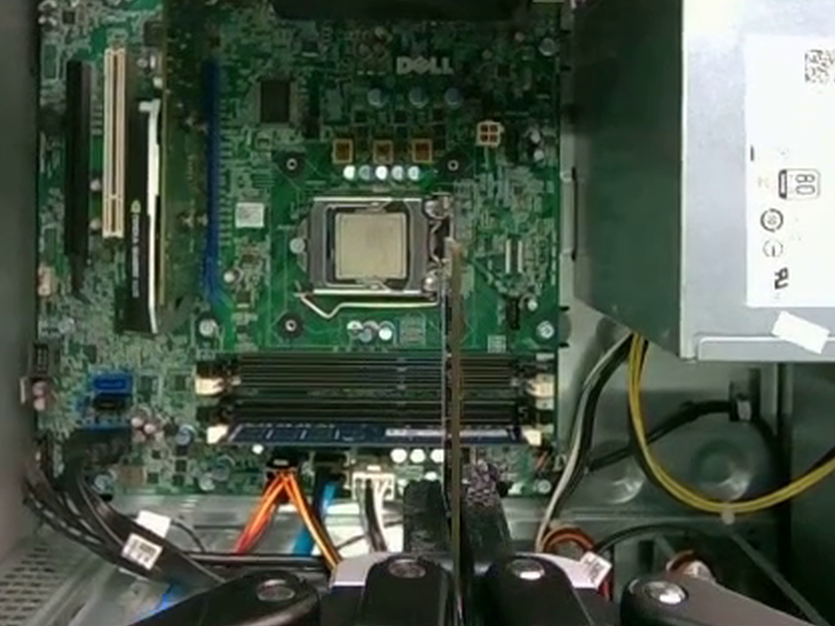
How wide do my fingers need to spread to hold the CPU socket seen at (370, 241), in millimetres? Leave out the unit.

56

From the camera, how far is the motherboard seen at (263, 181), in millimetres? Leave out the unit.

370

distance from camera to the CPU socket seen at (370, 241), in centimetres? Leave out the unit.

36.5

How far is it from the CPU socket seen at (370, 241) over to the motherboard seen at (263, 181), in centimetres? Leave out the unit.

5.7

